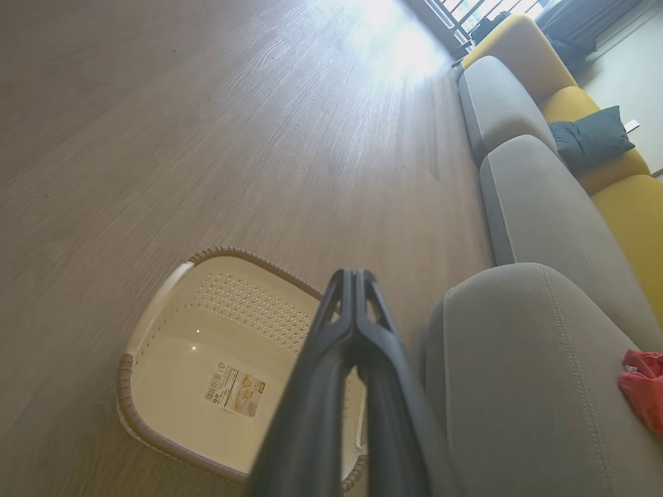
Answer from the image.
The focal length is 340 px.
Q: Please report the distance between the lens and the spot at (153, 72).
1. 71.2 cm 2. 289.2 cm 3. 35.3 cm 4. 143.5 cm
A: 1.
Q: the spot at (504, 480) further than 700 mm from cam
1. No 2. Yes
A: 1.
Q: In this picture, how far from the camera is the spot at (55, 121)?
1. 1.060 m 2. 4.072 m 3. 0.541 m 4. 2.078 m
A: 3.
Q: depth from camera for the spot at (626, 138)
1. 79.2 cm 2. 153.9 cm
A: 2.
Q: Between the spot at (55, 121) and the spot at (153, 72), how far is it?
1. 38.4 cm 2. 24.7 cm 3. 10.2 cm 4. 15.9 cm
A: 2.
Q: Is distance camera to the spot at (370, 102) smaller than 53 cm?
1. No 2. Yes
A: 1.
